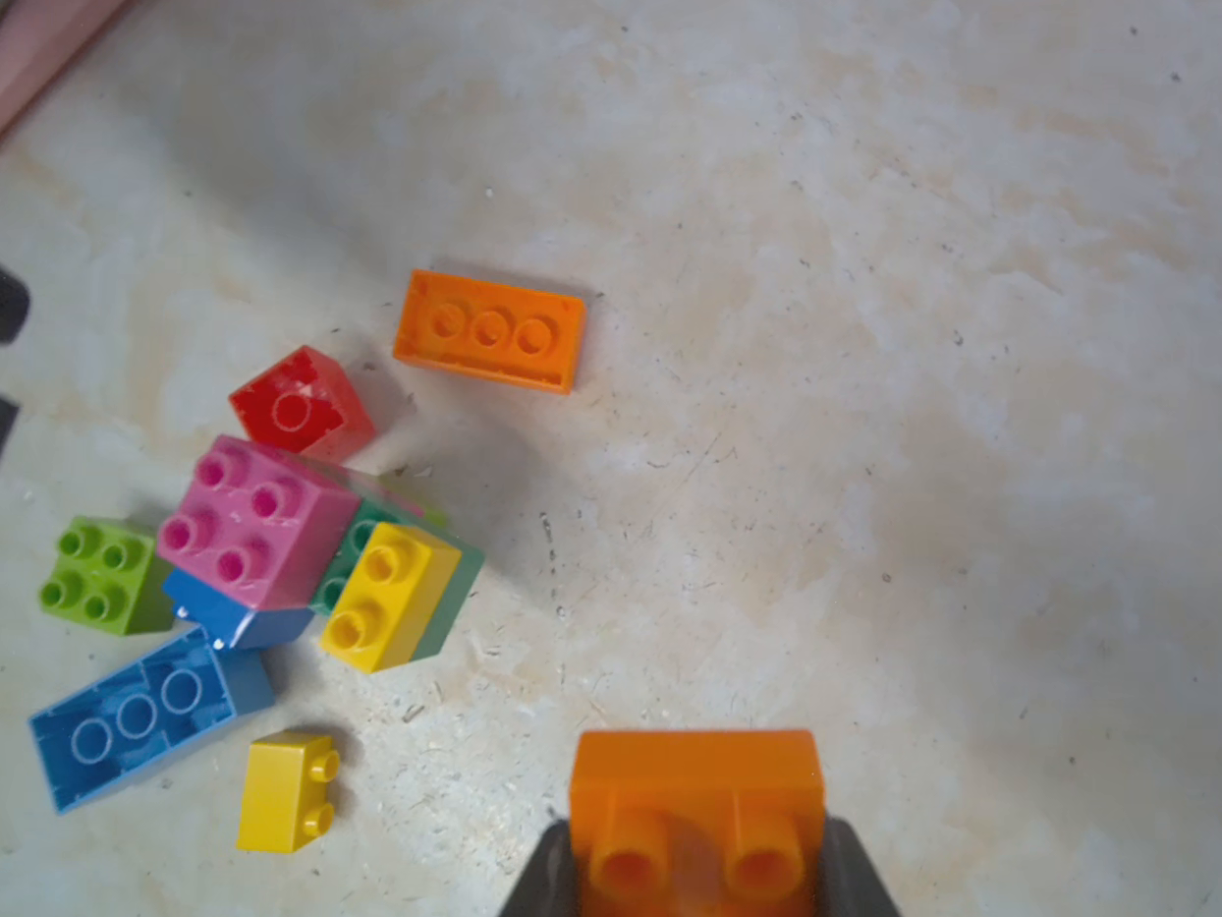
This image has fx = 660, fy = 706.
Along its longest axis, how long is the orange brick @ (x=489, y=330)?
The longest visible dimension of the orange brick @ (x=489, y=330) is 6.5 cm.

Could you estimate how far the orange brick @ (x=489, y=330) is from the camera?
The scene depth at the orange brick @ (x=489, y=330) is 23.6 cm.

